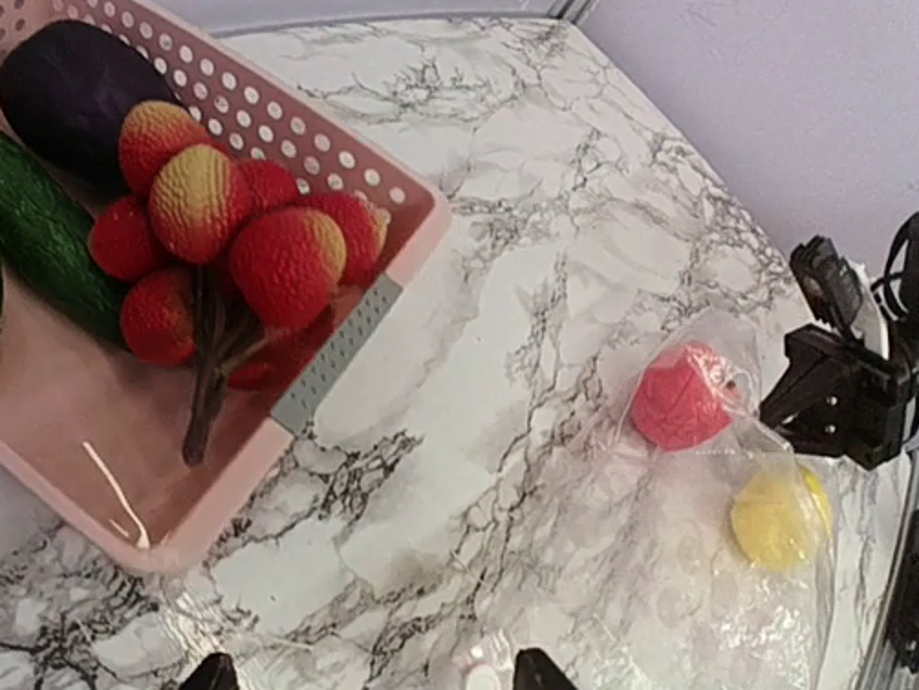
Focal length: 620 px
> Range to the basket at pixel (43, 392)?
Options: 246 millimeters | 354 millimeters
246 millimeters
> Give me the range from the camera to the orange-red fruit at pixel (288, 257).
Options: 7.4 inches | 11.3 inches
7.4 inches
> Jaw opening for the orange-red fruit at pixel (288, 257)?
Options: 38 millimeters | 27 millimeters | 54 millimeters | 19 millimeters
38 millimeters
